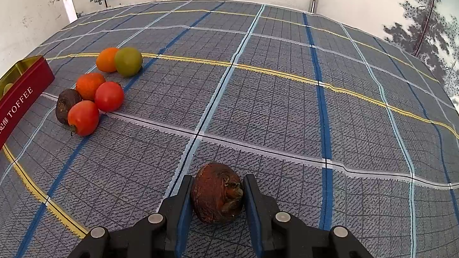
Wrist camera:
For the orange fruit at pixel [104, 62] versus the dark brown fruit at pixel [217, 192], closer to the camera is the dark brown fruit.
The image puts the green fruit at pixel [127, 58] at a depth of 0.19 m.
The dark brown fruit at pixel [217, 192] is roughly 0.03 m across.
